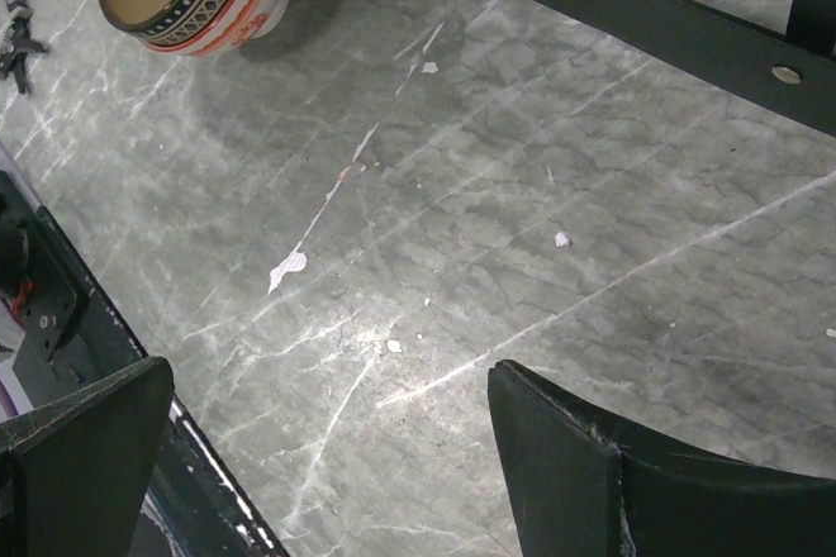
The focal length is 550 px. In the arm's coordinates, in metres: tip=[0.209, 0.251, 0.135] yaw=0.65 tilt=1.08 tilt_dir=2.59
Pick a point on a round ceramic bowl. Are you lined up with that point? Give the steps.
Round ceramic bowl: at (227, 34)
Spot straight below the gripper: (492, 364)
Error right in the picture ≈ -0.121 m
Error up in the picture ≈ 0.174 m
Picture right, in the arm's axes = (cos(yaw), sin(yaw)) = (cos(0.65), sin(0.65)) = (0.796, 0.605)
Picture up, in the arm's axes = (-sin(yaw), cos(yaw)) = (-0.605, 0.796)
Move = error right · picture right + error up · picture up = -0.121 · (0.796, 0.605) + 0.174 · (-0.605, 0.796) = (-0.202, 0.065) m
Target = tip + move = (0.209, 0.251) + (-0.202, 0.065) = (0.007, 0.316) m
Distance to move = √((-0.202)² + 0.065²) = 0.212 m
Lined up (within 0.02 m)? 0.212 ≥ 0.02, so no
